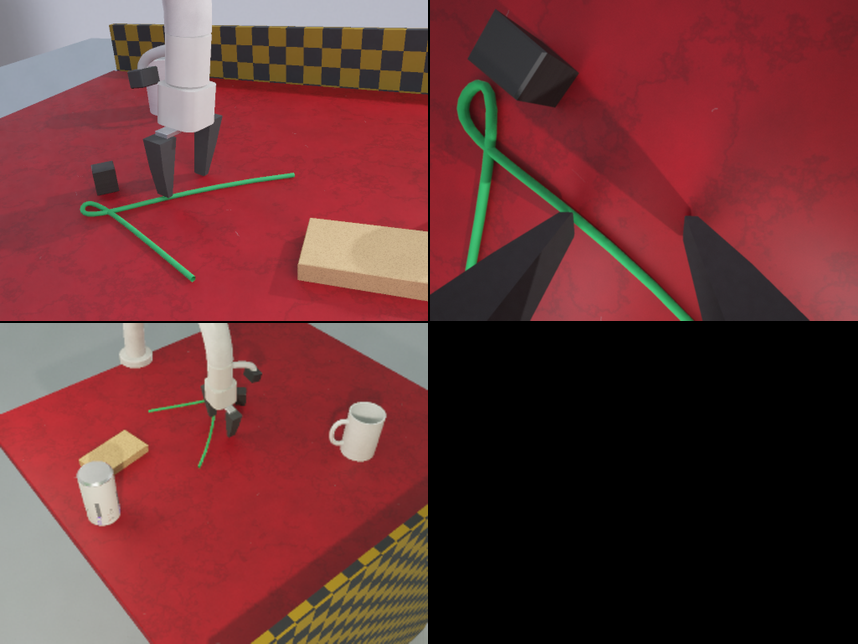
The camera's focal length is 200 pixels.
The camera's distance to the point at (650, 32) comes out to 11.5 cm.
The camera is separated from the block at pixel (522, 63) by 9.0 cm.
Looking through the camera, the point at (618, 141) is about 12.7 cm away.
The straight-line distance between the block at pixel (522, 63) and the point at (447, 141) is 10.1 cm.
Looking through the camera, the point at (680, 278) is about 13.8 cm away.
The camera is separated from the point at (453, 274) by 15.8 cm.
